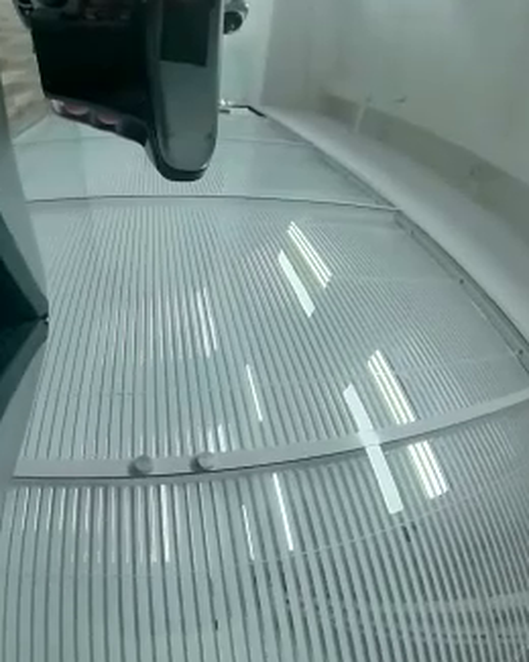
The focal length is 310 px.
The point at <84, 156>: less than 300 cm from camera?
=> yes
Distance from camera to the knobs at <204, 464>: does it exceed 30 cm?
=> yes
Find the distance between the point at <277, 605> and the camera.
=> roughly 36.4 cm
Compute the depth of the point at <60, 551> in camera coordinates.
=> roughly 31.7 cm
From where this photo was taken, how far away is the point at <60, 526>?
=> roughly 34.0 cm
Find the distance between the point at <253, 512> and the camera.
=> roughly 45.3 cm
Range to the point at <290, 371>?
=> roughly 68.3 cm
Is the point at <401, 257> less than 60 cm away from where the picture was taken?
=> no
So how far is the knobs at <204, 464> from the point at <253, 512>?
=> roughly 10.8 cm
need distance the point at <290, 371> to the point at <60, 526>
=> roughly 52.5 cm
